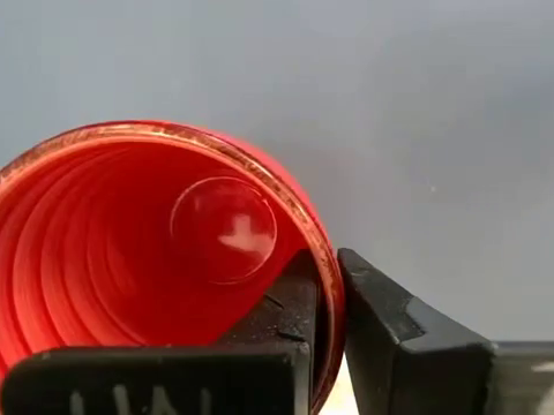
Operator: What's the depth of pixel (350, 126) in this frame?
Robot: 18.5 centimetres.
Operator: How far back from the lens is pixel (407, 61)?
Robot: 17.9 centimetres.
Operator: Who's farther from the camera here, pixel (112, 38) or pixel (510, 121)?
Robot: Pixel (112, 38).
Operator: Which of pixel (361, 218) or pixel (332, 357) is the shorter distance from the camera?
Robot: Pixel (332, 357).
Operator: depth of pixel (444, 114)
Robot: 17.6 centimetres.
